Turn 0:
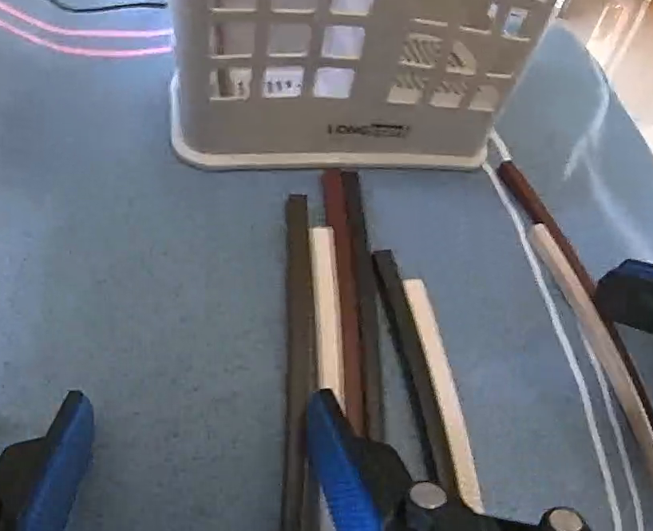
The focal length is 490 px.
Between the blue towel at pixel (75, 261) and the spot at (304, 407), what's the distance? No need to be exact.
Around 0.08 m
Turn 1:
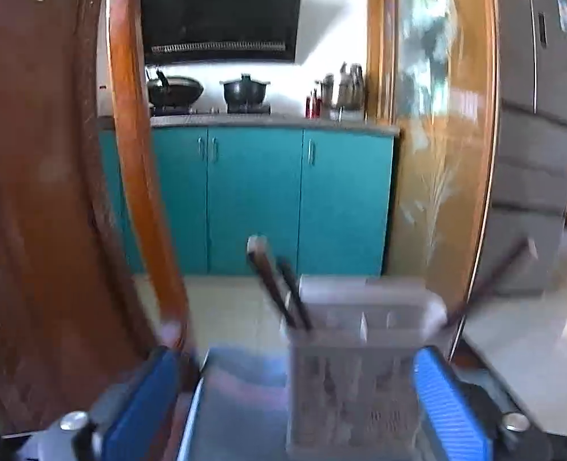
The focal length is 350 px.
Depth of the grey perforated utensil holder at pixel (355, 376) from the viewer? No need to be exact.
Around 0.26 m
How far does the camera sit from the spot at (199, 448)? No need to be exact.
Around 0.28 m
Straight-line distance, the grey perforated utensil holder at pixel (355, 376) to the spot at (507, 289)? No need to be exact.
Around 1.73 m
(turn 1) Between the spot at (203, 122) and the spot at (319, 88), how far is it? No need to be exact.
Around 0.74 m
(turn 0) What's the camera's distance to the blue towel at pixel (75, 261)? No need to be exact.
Around 0.13 m
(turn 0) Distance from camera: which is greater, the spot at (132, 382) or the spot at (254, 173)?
The spot at (254, 173)
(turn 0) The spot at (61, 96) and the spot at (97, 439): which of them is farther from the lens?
The spot at (61, 96)
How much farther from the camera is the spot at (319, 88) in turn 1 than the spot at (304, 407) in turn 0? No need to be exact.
1.72 m
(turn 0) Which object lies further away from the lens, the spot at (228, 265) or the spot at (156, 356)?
The spot at (228, 265)
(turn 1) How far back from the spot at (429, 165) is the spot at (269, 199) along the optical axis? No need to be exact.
Around 0.34 m
